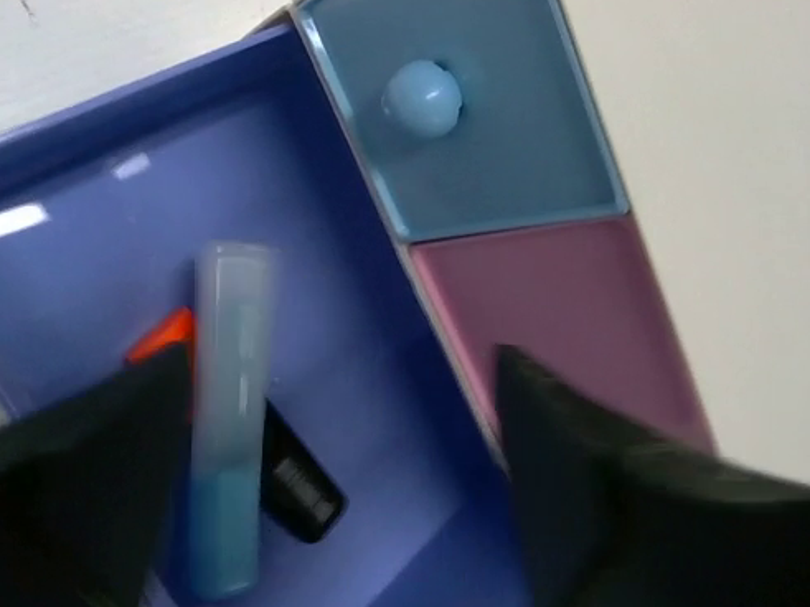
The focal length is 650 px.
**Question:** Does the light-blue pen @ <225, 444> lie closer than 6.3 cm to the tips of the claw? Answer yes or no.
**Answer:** No.

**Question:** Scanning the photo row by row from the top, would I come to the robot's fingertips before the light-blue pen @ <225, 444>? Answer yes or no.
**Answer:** Yes.

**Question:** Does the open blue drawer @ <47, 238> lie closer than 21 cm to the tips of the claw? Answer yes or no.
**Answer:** Yes.

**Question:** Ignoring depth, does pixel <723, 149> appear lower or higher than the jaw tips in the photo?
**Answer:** Higher.

